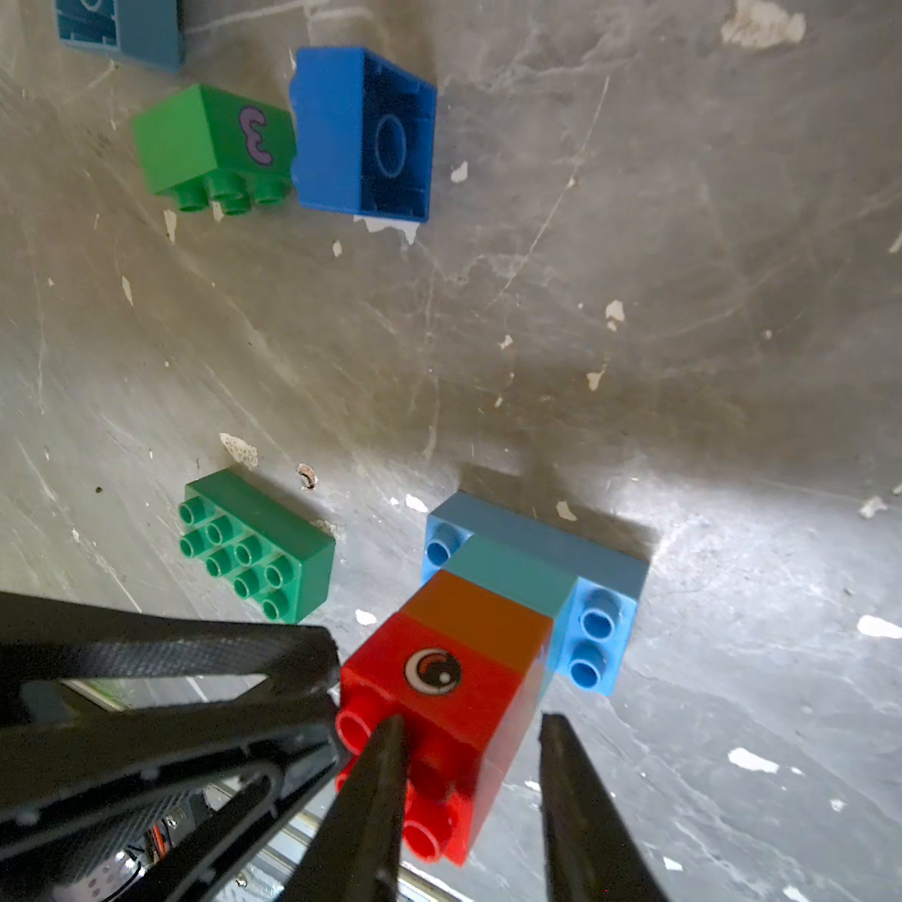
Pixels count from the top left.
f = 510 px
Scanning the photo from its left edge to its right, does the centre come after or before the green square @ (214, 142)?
after
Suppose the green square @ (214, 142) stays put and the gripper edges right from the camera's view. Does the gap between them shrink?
no
